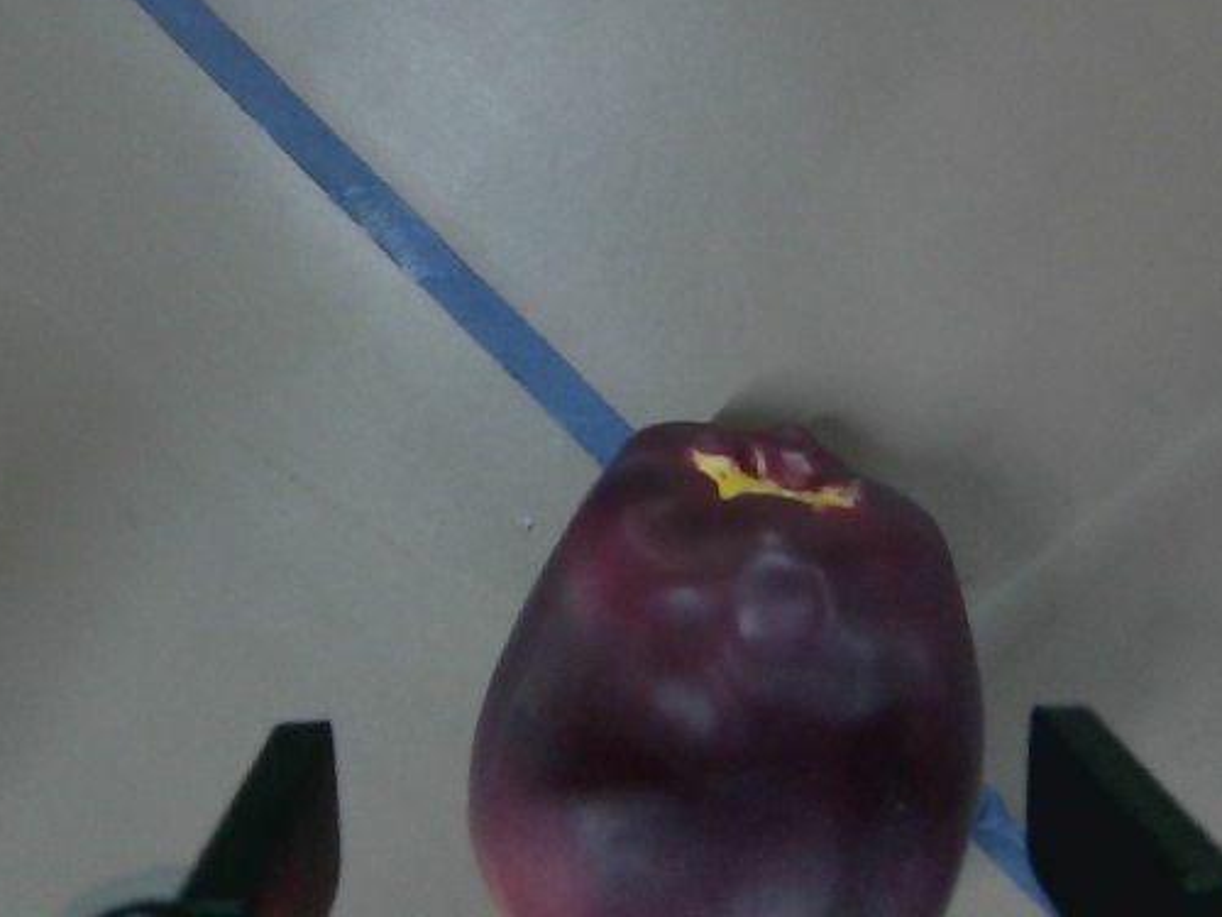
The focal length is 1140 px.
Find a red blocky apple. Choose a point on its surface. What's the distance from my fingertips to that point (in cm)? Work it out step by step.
Where the fingertips would meet: at (675, 739), depth ≈ 16.0 cm
Red blocky apple: at (729, 727), depth ≈ 14.8 cm
Ahead = object depth - fingertip depth = 14.8 - 16.0 = -1.2 cm
Right of the fingertips ≈ 0.6 cm
Down from the fingertips ≈ -0.6 cm
Distance = sqrt(ahead^2 + right^2 + down^2) = sqrt((-1.2)^2 + 0.6^2 + (-0.6)^2) = 1.5 cm
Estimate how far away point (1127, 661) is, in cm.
19.3
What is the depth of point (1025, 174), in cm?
18.5
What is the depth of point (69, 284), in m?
0.24
